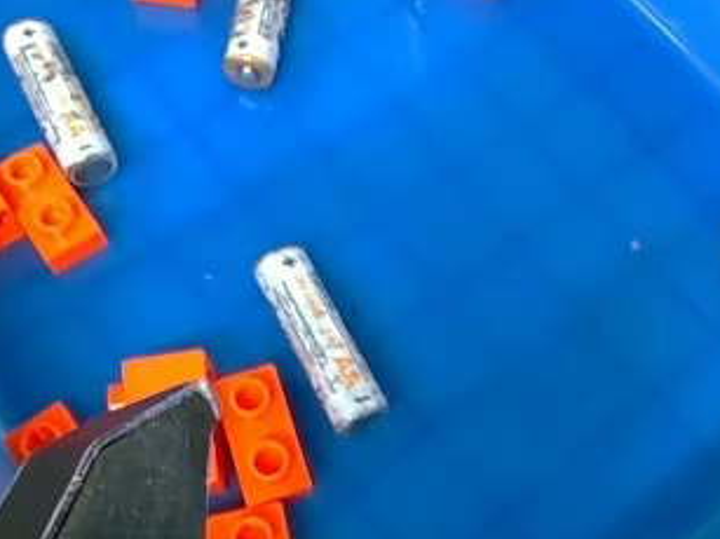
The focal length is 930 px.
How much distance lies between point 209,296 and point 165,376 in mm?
27

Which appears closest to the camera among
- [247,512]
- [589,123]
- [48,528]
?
[48,528]

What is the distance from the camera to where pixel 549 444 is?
0.216m

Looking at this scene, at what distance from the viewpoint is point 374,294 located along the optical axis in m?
0.228

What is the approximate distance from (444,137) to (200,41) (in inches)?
2.78

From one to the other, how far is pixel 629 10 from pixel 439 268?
0.102m

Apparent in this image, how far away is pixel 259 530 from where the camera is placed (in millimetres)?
196

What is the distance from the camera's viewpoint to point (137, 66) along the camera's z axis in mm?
250

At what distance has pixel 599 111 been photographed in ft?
0.850

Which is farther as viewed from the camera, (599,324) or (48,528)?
(599,324)

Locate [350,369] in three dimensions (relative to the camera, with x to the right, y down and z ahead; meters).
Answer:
(-0.002, 0.023, 0.210)

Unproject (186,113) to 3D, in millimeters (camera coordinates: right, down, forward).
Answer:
(-44, -40, 245)

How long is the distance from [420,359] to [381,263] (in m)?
0.027

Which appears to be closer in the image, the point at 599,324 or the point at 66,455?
the point at 66,455

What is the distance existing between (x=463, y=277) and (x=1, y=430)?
0.369ft

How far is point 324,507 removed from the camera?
0.670ft

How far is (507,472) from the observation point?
21.2cm

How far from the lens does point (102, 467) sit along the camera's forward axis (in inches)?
3.04

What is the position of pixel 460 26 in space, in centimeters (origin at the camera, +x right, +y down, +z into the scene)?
(2.9, -6.9, 26.7)

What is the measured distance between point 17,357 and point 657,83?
186 millimetres

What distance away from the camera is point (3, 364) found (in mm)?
212

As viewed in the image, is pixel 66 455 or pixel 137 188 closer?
pixel 66 455

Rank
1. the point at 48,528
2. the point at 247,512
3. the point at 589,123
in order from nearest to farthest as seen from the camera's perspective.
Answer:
the point at 48,528 < the point at 247,512 < the point at 589,123
